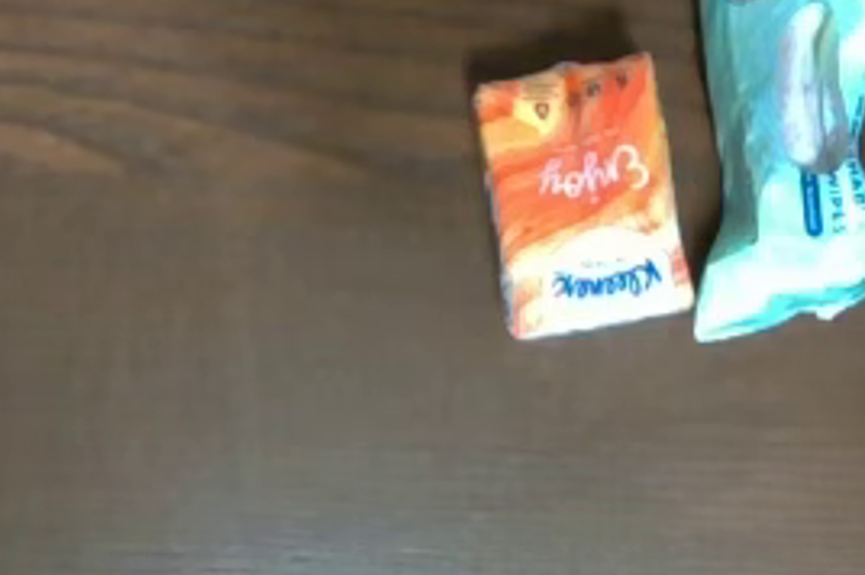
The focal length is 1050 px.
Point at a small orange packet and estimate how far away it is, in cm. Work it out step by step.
Position in the image: (566, 117)
Endpoints: (558, 69), (603, 324)
Apparent span = √((603 − 558)² + (324 − 69)²) = 259 px
True span ≈ 7.4 cm
Depth = focal length × true span ÷ apparent span = 1050 × 7.4 ÷ 259 = 30.0 cm
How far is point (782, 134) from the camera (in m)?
0.287
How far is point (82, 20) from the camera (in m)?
0.316
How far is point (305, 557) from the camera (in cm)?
32.4
